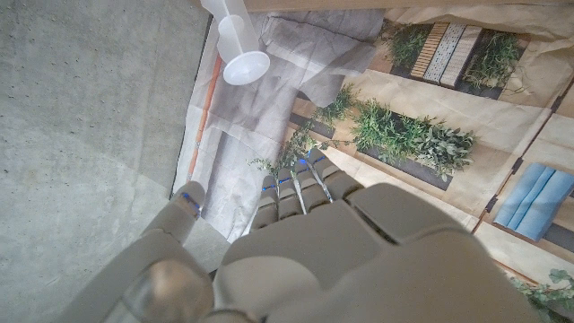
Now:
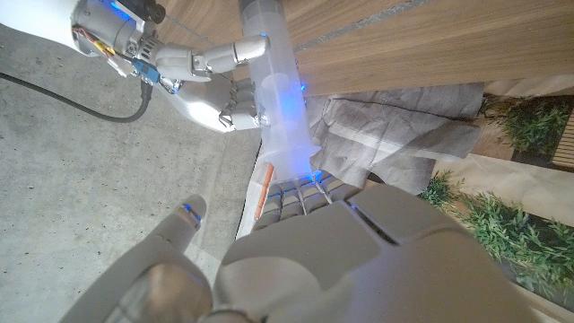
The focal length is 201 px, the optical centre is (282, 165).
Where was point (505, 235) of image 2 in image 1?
[377, 128]
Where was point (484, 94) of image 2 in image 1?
[384, 19]
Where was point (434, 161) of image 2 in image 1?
[344, 76]
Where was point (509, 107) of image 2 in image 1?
[396, 31]
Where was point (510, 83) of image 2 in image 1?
[401, 11]
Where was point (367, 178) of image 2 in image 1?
[296, 96]
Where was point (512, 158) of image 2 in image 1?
[390, 71]
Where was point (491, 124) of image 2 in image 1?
[383, 44]
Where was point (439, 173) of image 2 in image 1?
[345, 86]
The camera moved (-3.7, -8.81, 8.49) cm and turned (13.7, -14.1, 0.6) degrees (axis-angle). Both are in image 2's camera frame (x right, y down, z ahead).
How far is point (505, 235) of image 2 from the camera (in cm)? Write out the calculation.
Same point in image 1: (377, 128)
Lens distortion: small, but non-square pixels can throw off triangulation
Depth by eye ≈ 35.5 cm
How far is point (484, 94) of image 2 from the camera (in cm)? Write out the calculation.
Same point in image 1: (384, 19)
Lens distortion: small, but non-square pixels can throw off triangulation
Depth by eye ≈ 41.9 cm
